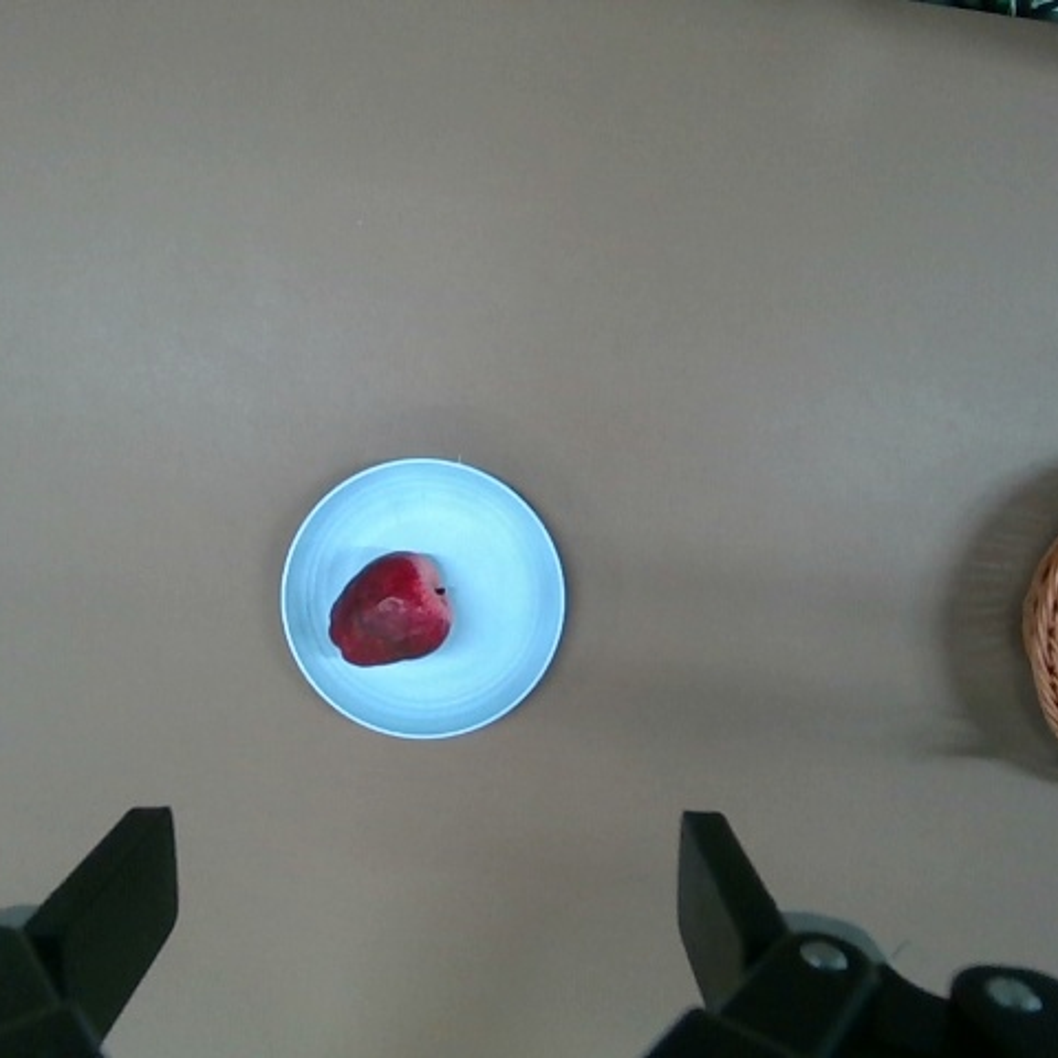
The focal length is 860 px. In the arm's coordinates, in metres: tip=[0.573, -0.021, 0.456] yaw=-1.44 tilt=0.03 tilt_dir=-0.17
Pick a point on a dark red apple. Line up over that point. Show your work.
Dark red apple: at (393, 616)
Going straight down, the gripper lands at: (462, 588)
Gap right in the image ≈ -0.044 m
Gap up in the image ≈ -0.011 m
Image right, in the arm's axes = (cos(yaw), sin(yaw)) = (cos(-1.44), sin(-1.44)) = (0.130, -0.991)
Image up, in the arm's axes = (-sin(yaw), cos(yaw)) = (0.991, 0.130)
Move = gap right × image right + gap up × image up = -0.044 × (0.130, -0.991) + (-0.011) × (0.991, 0.130) = (-0.017, 0.042) m
Goal = tip + move = (0.573, -0.021) + (-0.017, 0.042) = (0.556, 0.021) m
Distance to move = √((-0.017)² + 0.042²) = 0.045 m
Lined up already (within 0.02 m)? 0.045 ≥ 0.02, so no
